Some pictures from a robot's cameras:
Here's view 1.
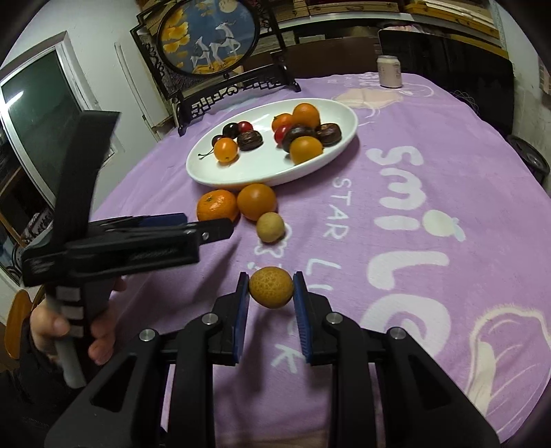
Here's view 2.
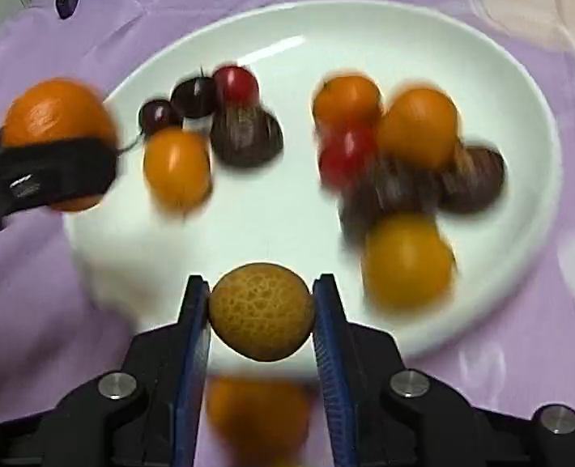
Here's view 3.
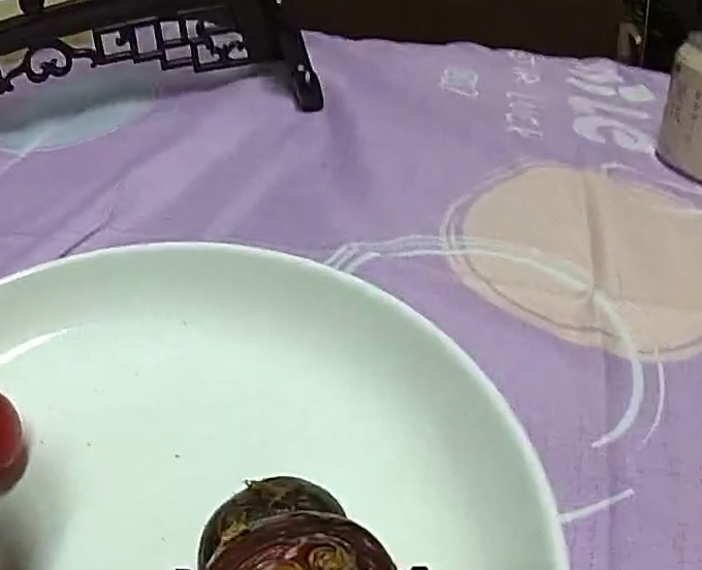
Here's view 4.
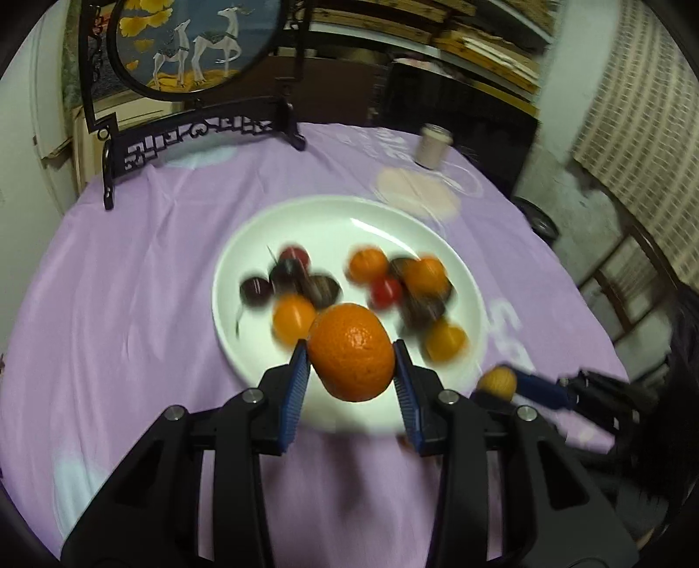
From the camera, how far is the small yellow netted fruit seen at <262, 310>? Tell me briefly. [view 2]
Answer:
I'd say 0.111m.
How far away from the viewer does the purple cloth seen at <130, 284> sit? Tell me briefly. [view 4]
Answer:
I'd say 0.215m.
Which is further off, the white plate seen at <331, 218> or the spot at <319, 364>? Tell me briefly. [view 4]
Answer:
The white plate seen at <331, 218> is further away.
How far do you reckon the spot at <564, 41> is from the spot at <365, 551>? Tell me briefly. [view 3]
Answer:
Close to 1.075m.
